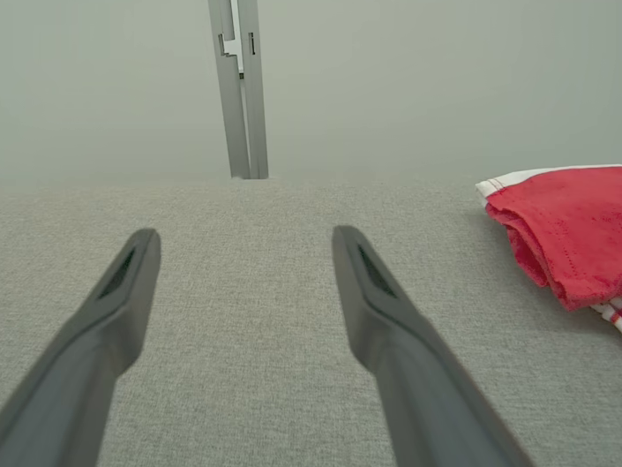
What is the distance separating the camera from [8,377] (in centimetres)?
25.1

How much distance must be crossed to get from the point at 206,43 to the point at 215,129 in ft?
0.505

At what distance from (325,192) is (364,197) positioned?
4.1 centimetres

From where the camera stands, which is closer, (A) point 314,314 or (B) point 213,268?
(A) point 314,314

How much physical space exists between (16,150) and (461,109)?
870 mm

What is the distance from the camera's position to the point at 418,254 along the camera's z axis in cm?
36.0

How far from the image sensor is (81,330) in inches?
2.89

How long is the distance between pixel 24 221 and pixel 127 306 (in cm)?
43.7

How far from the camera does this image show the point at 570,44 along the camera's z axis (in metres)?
0.702

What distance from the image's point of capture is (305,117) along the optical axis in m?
0.772

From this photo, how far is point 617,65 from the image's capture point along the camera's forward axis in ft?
2.349

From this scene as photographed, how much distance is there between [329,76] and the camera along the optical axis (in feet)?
2.403

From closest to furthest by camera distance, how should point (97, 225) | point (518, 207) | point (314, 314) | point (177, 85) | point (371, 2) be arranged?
1. point (314, 314)
2. point (518, 207)
3. point (97, 225)
4. point (371, 2)
5. point (177, 85)

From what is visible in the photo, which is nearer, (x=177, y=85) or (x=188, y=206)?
(x=188, y=206)

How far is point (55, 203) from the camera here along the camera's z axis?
46.1 centimetres

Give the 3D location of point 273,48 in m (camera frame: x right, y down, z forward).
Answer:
(-0.060, -0.307, 0.712)

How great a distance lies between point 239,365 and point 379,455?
0.089 m

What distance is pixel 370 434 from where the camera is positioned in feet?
0.764

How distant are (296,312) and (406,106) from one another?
1.814 feet

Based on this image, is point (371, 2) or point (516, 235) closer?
point (516, 235)

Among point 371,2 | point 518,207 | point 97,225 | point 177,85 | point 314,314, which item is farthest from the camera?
point 177,85

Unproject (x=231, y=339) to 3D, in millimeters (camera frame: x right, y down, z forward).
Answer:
(-51, 68, 279)

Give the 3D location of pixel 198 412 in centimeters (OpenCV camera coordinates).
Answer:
(-6.1, 9.8, 23.7)
